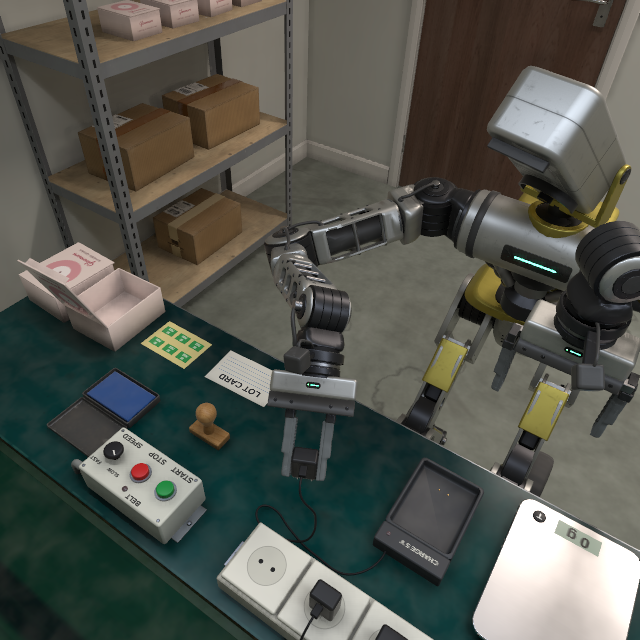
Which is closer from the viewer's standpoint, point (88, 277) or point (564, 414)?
point (88, 277)

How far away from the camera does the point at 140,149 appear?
177.6 centimetres

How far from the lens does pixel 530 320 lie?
587 millimetres

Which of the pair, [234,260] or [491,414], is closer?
[491,414]

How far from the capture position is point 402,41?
8.366 feet

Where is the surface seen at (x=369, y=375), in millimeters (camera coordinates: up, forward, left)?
(-202, 2008, -180)

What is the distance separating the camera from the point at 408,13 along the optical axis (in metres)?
2.46

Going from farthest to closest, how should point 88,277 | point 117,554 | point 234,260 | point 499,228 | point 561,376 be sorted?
point 234,260
point 561,376
point 88,277
point 499,228
point 117,554

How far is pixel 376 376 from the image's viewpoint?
200.5 centimetres

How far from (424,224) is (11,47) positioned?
131.4 cm

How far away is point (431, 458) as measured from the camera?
2.874 ft

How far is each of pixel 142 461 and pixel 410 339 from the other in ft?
4.91

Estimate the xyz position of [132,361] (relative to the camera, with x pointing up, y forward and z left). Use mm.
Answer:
(-75, 1002, 340)

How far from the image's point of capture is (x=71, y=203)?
2.01 m

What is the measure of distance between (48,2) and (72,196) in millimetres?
570

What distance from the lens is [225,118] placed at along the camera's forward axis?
6.779 feet

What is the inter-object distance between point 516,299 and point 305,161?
92.22 inches

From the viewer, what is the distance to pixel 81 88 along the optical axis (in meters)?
1.86

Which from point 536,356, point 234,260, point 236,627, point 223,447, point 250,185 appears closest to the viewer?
point 536,356

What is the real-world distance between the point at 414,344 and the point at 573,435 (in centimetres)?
63.2

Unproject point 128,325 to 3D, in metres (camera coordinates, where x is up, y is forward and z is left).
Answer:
(-0.010, 1.021, 0.354)

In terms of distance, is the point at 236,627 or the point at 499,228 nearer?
the point at 236,627

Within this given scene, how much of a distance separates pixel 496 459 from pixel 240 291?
47.23 inches
